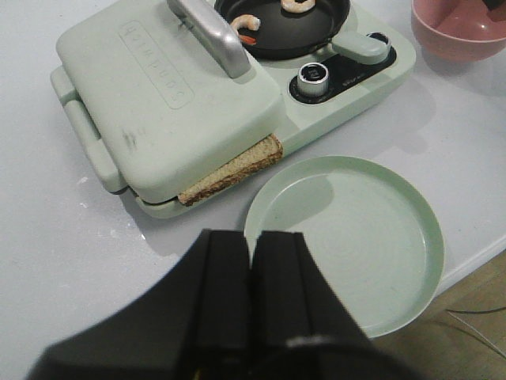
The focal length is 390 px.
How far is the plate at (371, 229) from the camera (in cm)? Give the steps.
True size: about 18.1 cm
Edge pixels: (273, 177), (434, 292)
Size in pixels = sqrt((434 - 273)^2 + (292 - 177)^2) = 198 px
Depth = focal length * true size / size in pixels = 390 * 18.1 / 198 = 35.7 cm
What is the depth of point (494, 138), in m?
0.436
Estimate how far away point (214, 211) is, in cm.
41.8
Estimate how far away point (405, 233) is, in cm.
37.8
